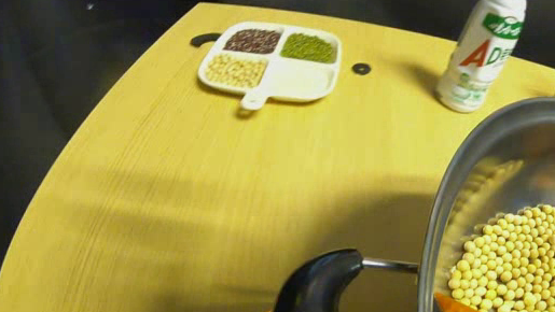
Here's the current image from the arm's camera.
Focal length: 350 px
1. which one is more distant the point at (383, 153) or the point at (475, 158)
The point at (383, 153)
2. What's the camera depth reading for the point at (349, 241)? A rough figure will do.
0.26 metres
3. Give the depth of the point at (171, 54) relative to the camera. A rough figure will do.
0.43 metres
